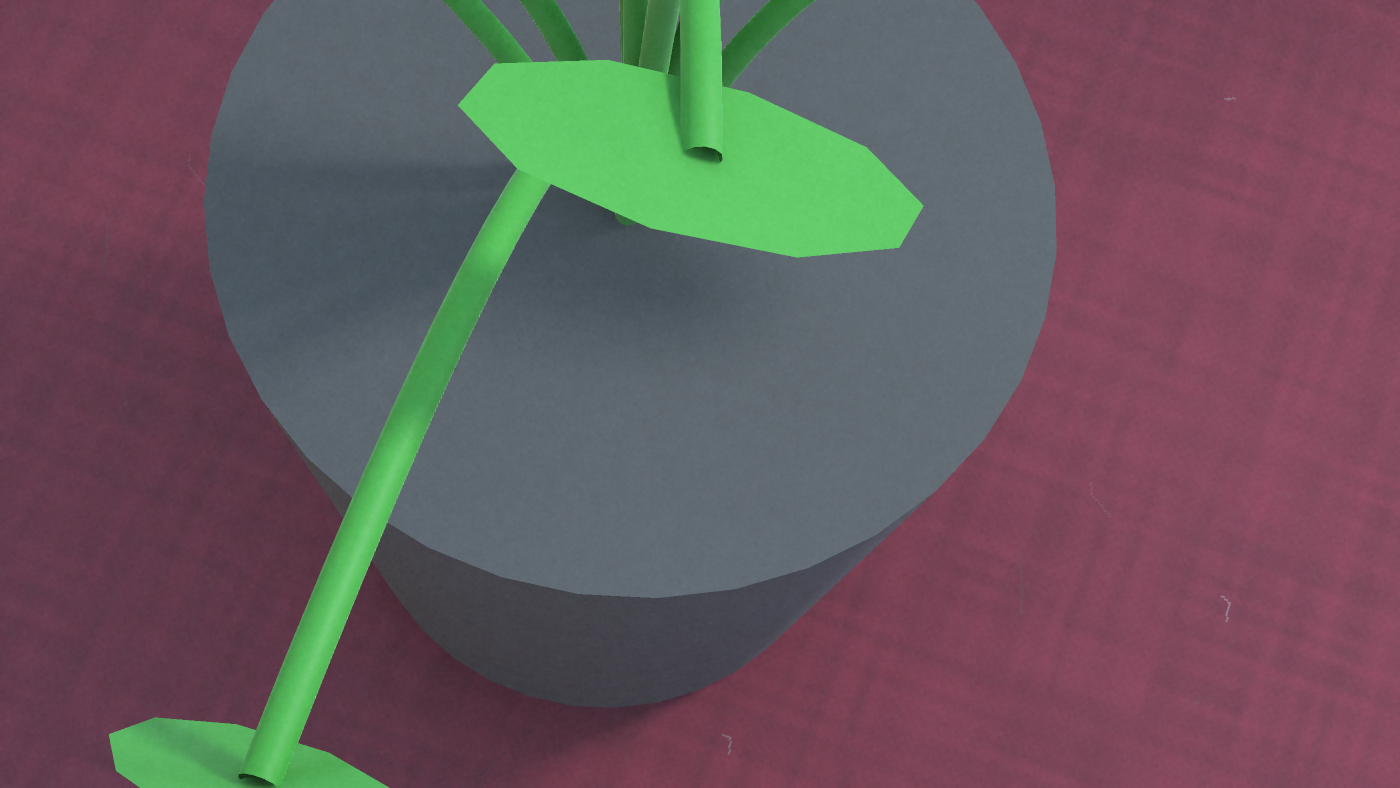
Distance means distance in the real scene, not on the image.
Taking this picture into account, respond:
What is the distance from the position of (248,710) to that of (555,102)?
10.46 inches

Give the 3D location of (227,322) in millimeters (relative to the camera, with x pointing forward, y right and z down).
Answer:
(408, -68, -10)

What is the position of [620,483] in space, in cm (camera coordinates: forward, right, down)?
(40.3, -1.1, 1.3)

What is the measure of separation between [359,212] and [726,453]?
0.065 meters

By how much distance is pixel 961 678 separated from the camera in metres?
0.515

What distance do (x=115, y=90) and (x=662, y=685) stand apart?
165mm

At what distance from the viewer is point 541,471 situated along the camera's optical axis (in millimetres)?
402

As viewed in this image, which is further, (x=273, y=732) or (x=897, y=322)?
(x=897, y=322)

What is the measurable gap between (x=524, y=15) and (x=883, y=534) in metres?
0.096

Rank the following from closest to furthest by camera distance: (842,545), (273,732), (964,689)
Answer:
1. (273,732)
2. (842,545)
3. (964,689)

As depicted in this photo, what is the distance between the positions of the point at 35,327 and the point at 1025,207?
202mm

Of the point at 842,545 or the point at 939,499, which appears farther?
the point at 939,499

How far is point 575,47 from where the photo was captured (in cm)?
38.7

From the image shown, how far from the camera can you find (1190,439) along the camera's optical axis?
0.537m

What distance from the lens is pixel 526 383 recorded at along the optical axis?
1.337 ft

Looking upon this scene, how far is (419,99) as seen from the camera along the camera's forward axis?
16.72 inches

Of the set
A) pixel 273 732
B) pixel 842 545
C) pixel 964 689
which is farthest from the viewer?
pixel 964 689

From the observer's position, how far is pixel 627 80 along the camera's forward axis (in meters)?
0.266

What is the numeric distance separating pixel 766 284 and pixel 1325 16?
0.207m

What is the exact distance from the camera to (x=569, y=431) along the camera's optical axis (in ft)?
1.329

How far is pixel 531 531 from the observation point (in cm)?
39.9

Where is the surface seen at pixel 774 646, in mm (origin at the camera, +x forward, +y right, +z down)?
(515, 14, 46)
